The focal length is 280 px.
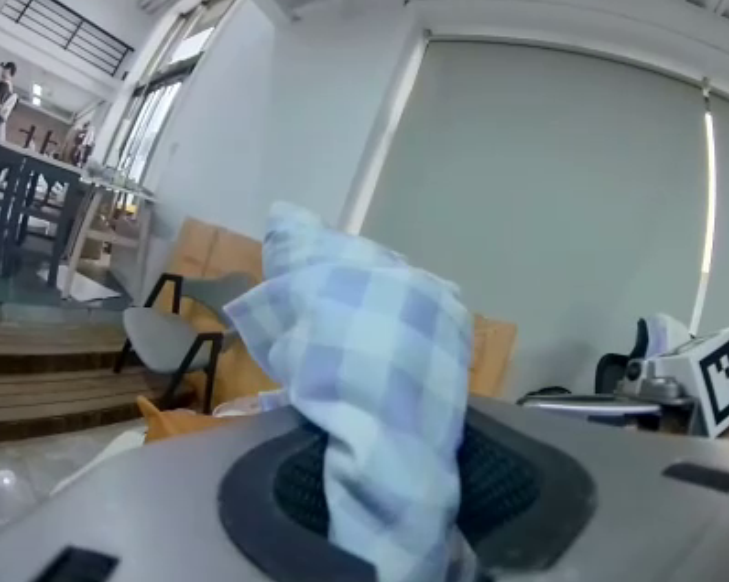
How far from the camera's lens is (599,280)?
3.203 feet

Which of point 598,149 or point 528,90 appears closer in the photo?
point 598,149

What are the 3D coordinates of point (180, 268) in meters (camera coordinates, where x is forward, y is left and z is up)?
(1.626, 1.179, 0.117)

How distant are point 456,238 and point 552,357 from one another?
2.320 feet

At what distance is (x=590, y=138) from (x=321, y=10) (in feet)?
6.61

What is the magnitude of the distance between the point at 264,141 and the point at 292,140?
229 mm

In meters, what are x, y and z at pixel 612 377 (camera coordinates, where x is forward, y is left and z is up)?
(0.706, -0.811, -0.324)

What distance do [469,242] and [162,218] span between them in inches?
89.65

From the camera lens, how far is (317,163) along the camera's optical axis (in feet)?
4.43

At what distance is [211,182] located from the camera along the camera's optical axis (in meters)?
1.71

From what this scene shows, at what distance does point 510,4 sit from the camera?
0.90m

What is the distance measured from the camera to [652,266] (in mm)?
863

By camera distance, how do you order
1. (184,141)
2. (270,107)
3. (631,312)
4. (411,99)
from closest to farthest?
(631,312) < (411,99) < (270,107) < (184,141)

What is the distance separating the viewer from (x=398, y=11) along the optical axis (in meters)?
1.21

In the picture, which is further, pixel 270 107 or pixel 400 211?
pixel 270 107

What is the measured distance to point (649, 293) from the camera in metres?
0.87

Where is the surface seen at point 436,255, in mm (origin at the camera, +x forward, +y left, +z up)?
(1274, -344, 167)

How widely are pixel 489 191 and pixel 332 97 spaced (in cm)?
103.3

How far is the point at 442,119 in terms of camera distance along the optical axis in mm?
1268

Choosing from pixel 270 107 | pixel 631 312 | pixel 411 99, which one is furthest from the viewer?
pixel 270 107

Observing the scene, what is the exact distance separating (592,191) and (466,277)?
74.5cm

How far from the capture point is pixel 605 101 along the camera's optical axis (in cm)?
90.5

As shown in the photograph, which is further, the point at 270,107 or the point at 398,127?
the point at 270,107
